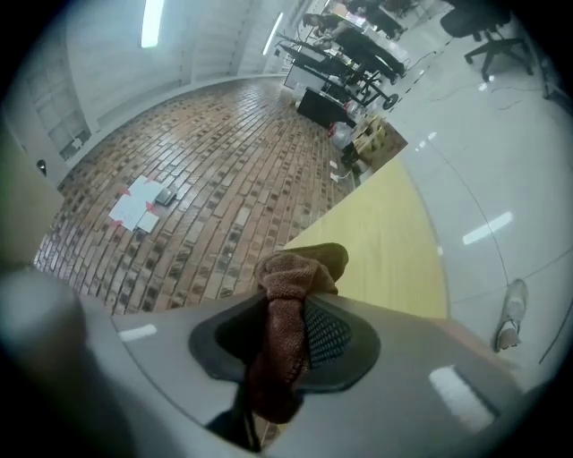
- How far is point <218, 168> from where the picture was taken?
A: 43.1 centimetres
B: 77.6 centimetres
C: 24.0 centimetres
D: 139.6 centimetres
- B: 77.6 centimetres
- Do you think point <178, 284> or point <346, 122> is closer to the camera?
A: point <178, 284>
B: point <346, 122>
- A: point <178, 284>
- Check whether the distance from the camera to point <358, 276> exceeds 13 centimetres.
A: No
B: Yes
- B: Yes
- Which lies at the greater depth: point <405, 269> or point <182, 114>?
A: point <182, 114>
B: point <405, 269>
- A: point <182, 114>
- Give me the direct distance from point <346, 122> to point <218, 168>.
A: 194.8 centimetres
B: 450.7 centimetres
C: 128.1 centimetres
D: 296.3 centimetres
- A: 194.8 centimetres
